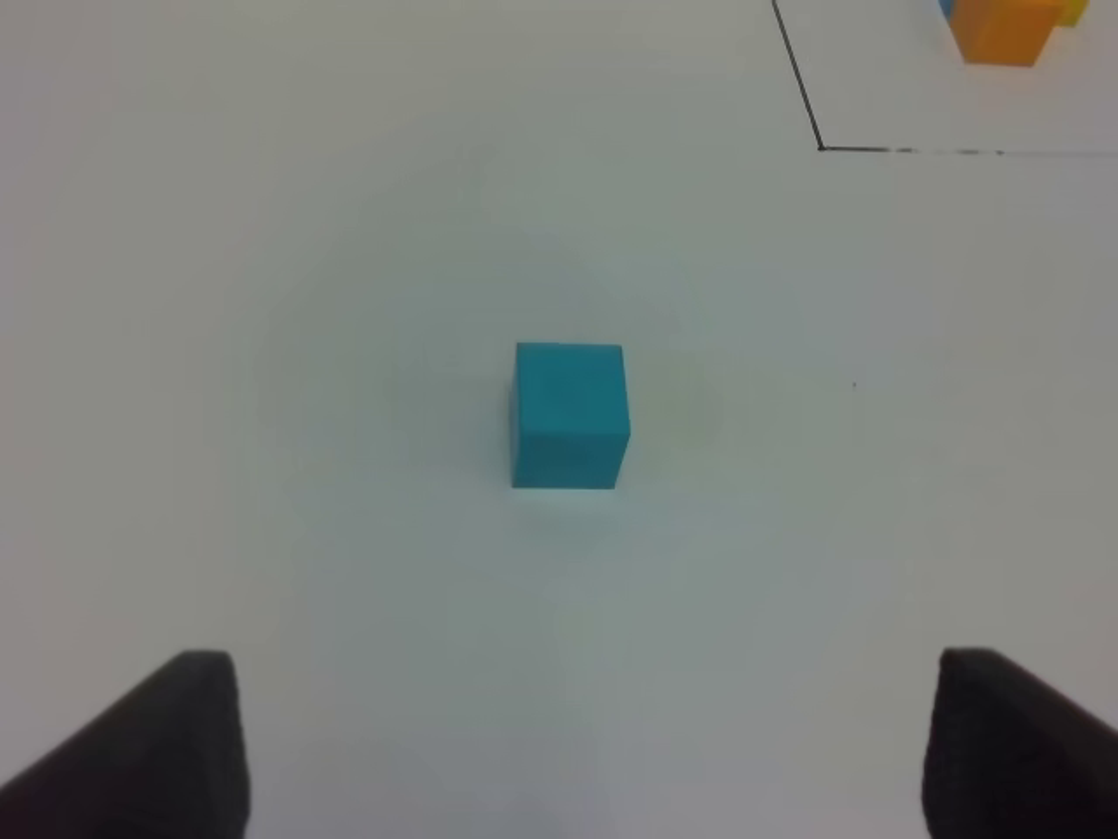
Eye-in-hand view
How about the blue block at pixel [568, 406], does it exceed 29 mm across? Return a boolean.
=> True
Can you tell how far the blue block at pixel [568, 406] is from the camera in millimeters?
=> The depth of the blue block at pixel [568, 406] is 370 mm.
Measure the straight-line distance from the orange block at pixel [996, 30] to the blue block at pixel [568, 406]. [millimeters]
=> The estimated distance from the blue block at pixel [568, 406] to the orange block at pixel [996, 30] is 350 mm.
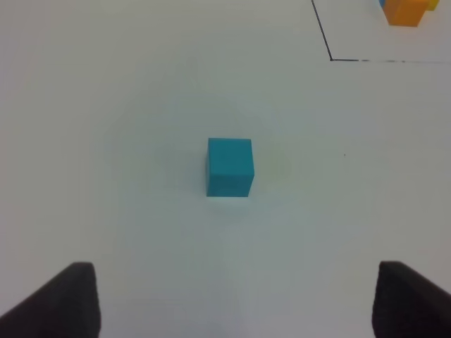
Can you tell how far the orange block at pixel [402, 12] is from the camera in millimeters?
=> The depth of the orange block at pixel [402, 12] is 555 mm.
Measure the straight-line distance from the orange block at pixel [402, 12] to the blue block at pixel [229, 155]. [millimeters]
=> The estimated distance from the blue block at pixel [229, 155] to the orange block at pixel [402, 12] is 343 mm.
